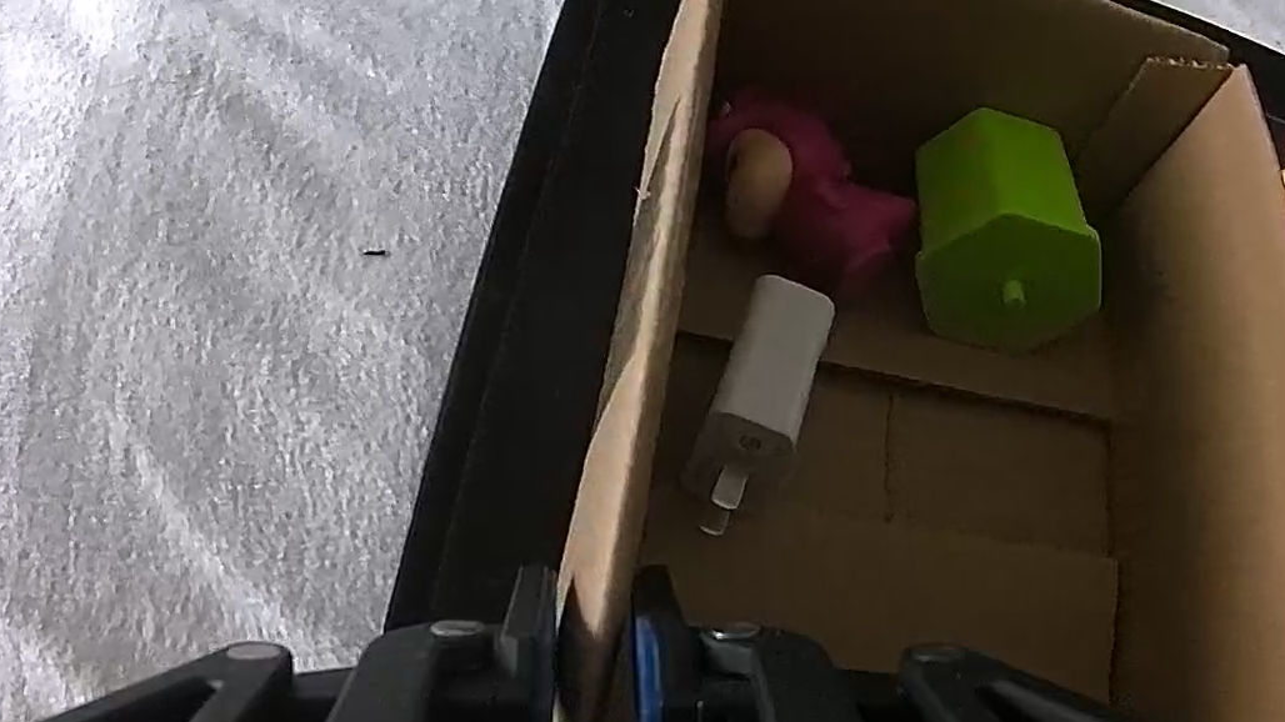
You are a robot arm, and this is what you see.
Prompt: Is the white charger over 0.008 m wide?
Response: Yes

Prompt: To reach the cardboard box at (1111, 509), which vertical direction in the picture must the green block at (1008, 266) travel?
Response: Down

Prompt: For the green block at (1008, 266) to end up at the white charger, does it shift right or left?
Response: Left

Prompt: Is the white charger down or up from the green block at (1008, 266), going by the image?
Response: Down

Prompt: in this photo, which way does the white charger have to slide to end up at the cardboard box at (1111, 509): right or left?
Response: Right

